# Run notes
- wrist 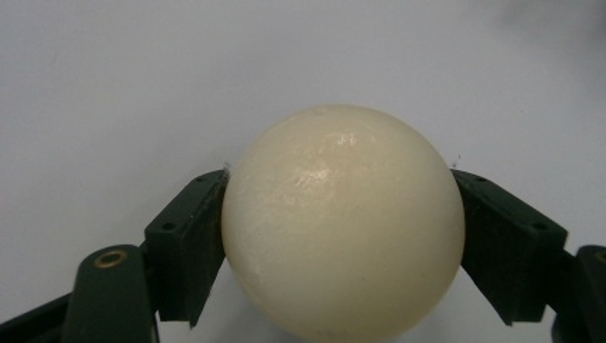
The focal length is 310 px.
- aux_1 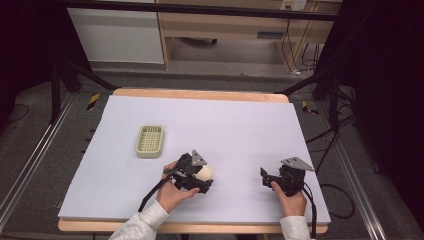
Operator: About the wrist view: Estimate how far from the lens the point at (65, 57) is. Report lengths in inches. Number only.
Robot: 6.8
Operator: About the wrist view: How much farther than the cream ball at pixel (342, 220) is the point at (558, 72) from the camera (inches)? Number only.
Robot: 3.9
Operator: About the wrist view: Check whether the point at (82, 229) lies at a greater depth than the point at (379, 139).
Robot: yep
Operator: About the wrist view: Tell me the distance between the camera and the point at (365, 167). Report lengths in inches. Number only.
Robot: 2.9
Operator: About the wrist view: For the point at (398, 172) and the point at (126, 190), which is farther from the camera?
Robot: point at (126, 190)
